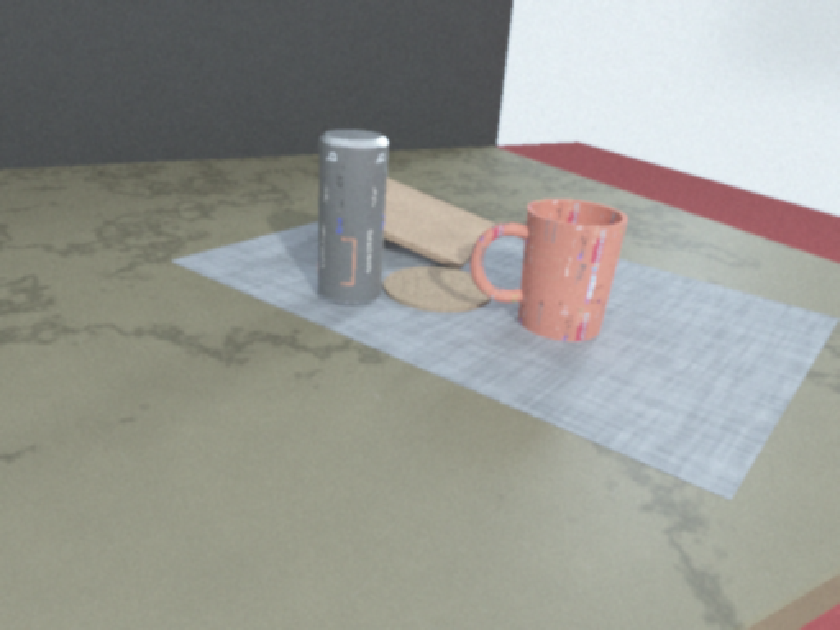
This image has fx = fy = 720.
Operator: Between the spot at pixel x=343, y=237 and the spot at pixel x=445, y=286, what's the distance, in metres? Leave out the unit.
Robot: 0.115
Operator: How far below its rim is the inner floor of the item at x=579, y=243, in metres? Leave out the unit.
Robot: 0.086
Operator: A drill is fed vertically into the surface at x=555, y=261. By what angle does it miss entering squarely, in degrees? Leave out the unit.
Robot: 87
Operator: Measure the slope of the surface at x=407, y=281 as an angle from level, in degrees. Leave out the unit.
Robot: 0
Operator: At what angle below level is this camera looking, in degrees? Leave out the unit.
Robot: 24
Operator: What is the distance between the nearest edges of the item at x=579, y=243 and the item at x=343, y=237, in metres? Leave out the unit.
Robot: 0.075
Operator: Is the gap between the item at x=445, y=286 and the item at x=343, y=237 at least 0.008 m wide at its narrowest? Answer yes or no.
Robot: no
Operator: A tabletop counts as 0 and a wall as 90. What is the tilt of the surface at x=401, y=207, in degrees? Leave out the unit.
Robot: 13
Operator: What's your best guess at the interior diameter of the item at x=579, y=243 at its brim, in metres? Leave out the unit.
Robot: 0.069
